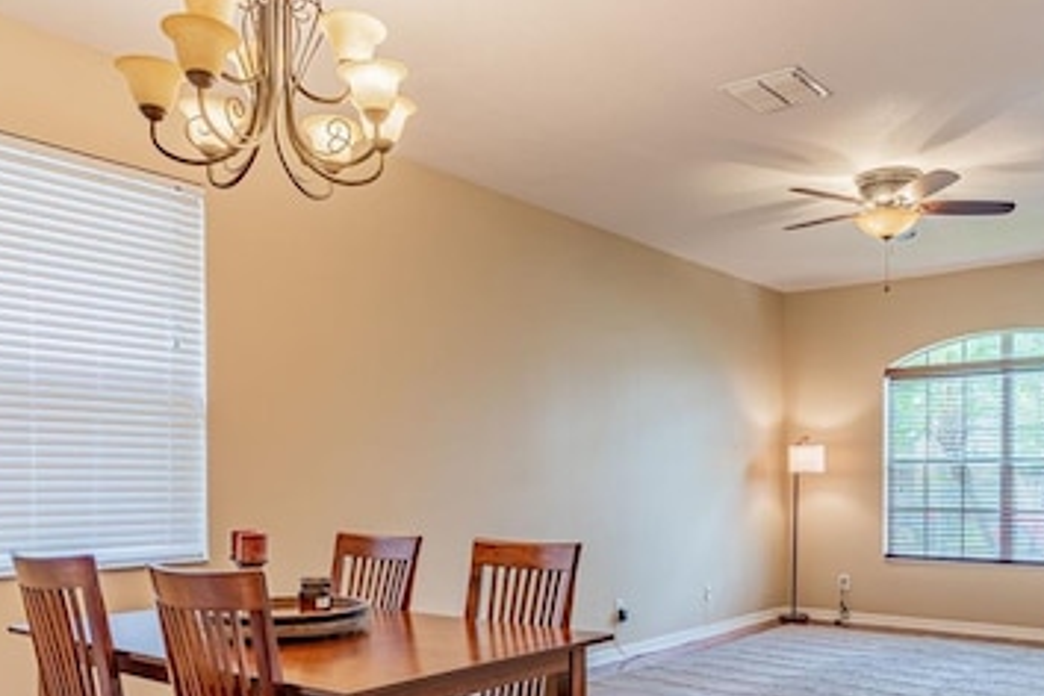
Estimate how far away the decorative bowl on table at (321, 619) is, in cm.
252.2
